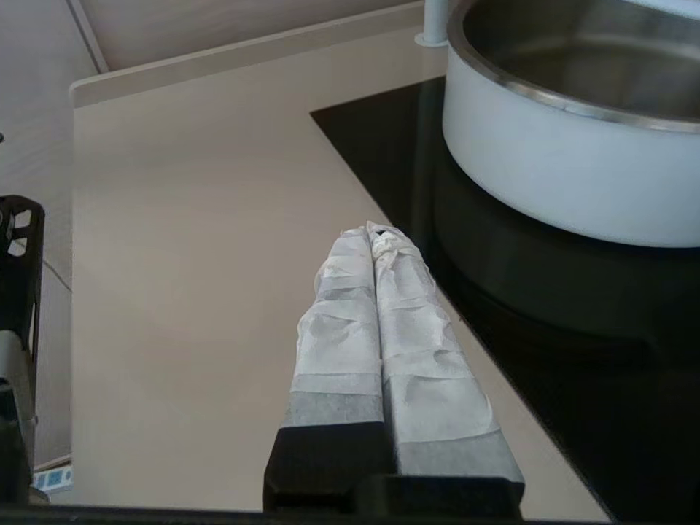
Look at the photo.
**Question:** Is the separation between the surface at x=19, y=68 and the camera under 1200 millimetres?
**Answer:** Yes.

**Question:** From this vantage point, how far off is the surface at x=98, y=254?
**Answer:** ~39.9 centimetres.

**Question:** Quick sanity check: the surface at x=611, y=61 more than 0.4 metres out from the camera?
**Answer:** Yes.

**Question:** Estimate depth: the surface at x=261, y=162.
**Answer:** ~47.9 centimetres.

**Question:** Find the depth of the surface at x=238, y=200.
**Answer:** ~43.8 centimetres.

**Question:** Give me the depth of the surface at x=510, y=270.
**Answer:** ~35.2 centimetres.

